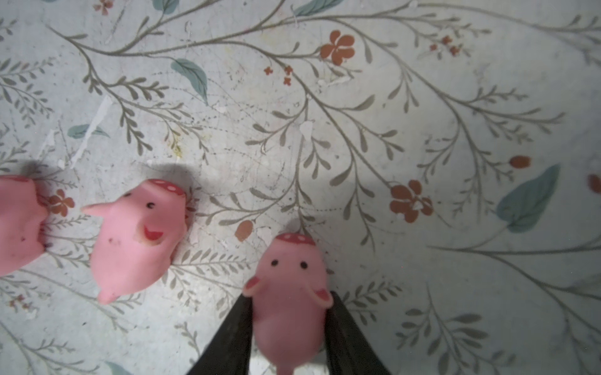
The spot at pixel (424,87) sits 10 cm from the camera.
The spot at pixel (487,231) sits 9 cm from the camera.
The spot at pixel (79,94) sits 11 cm from the camera.
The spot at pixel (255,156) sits 10 cm from the camera.
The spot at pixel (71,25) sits 11 cm from the camera.
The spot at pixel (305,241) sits 9 cm from the camera.
